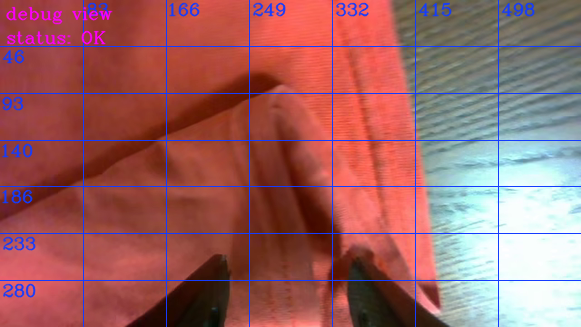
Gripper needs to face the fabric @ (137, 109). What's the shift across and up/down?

5.4 cm to the left, 4.5 cm up

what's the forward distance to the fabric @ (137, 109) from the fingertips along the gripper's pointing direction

Roughly 3.2 cm

